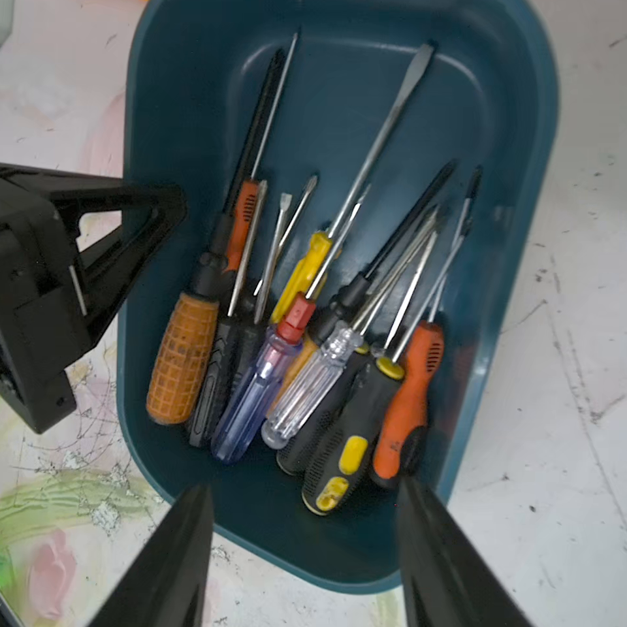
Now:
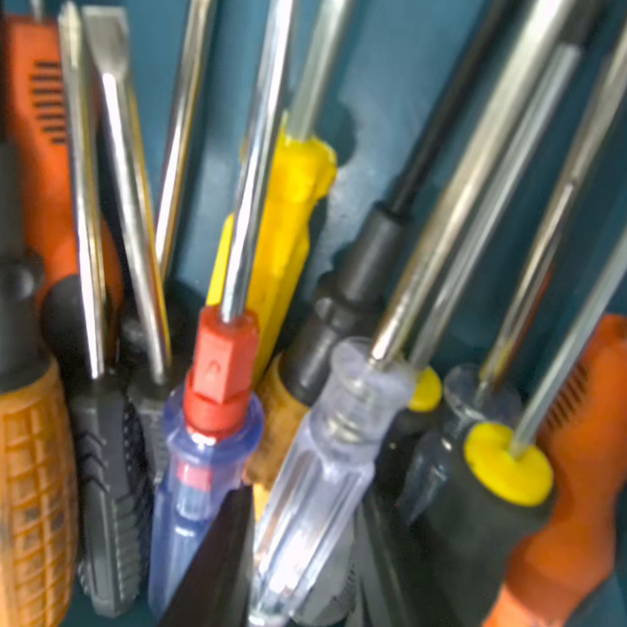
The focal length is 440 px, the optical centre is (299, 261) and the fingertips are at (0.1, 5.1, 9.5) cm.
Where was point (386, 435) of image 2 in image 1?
[348, 361]
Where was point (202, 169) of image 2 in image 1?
[291, 244]
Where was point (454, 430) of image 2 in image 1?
[372, 360]
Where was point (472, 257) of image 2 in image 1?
[388, 300]
